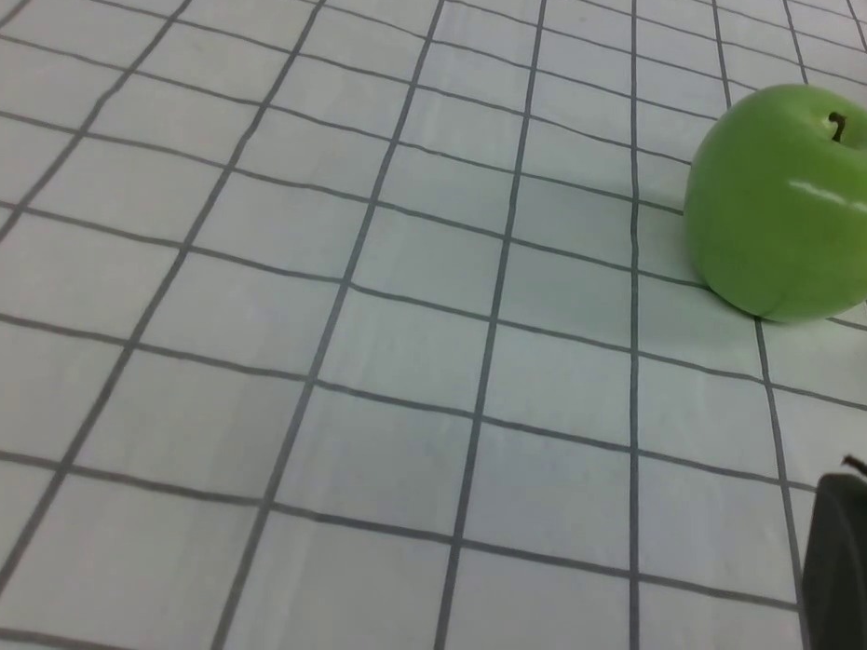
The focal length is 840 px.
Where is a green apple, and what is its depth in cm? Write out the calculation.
Position in the image: (807, 178)
Edges: (748, 312), (853, 102)
Size in the image = √((853 − 748)² + (312 − 102)²) = 235 px
Physical size ≈ 8.0 cm
Depth = focal length × physical size / size in the image = 840 × 8.0 / 235 = 28.6 cm
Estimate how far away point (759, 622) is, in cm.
22.7
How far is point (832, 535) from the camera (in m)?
0.106
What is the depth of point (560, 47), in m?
0.403
